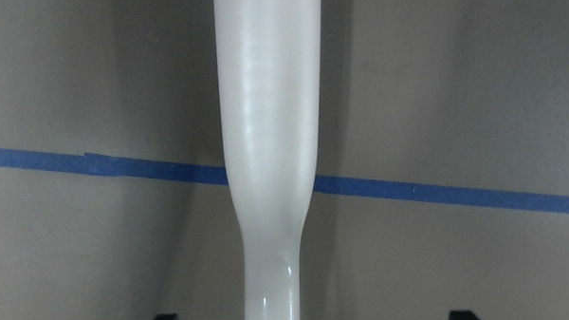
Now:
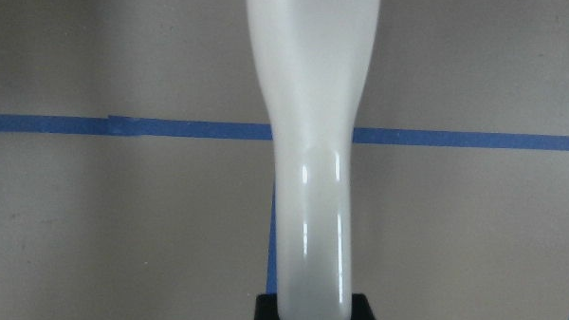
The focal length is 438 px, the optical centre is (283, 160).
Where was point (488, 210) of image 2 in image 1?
[523, 283]
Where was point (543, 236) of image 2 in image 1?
out of view
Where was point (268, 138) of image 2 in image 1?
hidden
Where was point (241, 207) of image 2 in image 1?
[229, 261]
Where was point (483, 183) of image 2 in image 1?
[517, 252]
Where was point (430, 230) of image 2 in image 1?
[450, 301]
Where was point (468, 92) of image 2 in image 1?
[503, 146]
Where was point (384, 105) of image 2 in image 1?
[400, 156]
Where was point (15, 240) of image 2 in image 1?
out of view
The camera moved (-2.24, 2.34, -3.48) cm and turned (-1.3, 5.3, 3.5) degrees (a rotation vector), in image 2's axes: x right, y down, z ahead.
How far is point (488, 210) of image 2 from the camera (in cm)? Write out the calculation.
Same point in image 1: (523, 283)
Lens distortion: small
Without the rotation = (523, 283) rotated by (1.3, -5.3, -3.5) degrees = (478, 254)
Shift in y = 254 − 210 = 44 px
Pixels from centre = 254 − 160 = 94 px
Depth = (focal length × move down − pixels from centre × move ahead) / shift = (438 × 2.34 − 94 × (-3.48)) / 44 = (1024.92 − (-327.12)) / 44 = 1352.04 / 44 = 30.7 cm
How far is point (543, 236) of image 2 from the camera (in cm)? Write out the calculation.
Same point in image 1: out of view, so can't triangulate
Depth by eye ≈ 31.4 cm
